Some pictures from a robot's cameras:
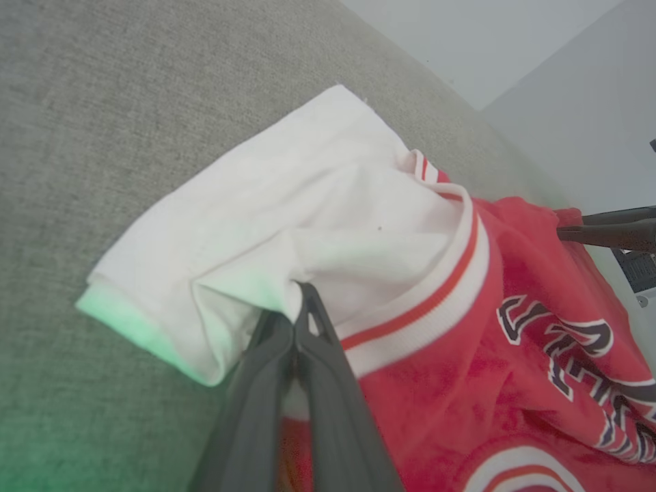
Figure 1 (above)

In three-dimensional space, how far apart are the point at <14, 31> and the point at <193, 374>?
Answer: Best guess: 4.2 inches.
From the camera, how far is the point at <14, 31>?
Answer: I'd estimate 3.2 inches.
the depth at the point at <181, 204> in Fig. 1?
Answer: Estimated at 3.5 inches.
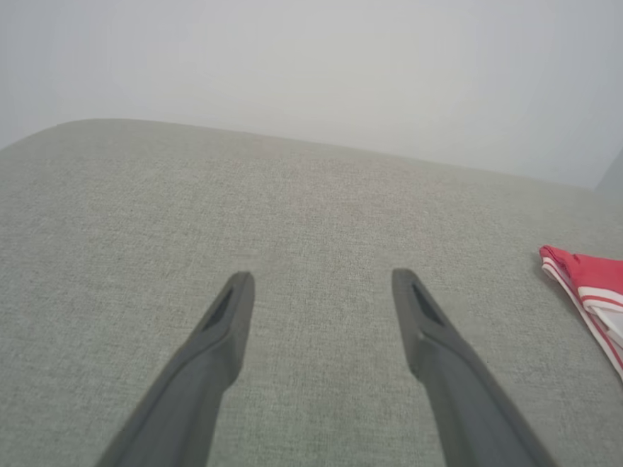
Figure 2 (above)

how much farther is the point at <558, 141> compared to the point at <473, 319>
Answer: 16.2 inches.
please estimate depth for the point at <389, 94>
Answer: It's about 23.8 inches away.
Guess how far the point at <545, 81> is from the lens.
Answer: Looks like 22.5 inches.
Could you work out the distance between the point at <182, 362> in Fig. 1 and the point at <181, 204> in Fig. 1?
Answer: Approximately 1.6 inches.
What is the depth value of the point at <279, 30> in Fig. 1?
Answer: 6.2 inches, roughly.
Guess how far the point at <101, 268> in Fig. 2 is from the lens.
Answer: Somewhere near 9.1 inches.
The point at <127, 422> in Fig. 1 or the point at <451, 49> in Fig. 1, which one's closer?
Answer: That's the point at <127, 422> in Fig. 1.
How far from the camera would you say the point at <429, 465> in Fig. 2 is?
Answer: That's 6.4 inches.
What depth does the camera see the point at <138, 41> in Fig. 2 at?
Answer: Around 22.5 inches.
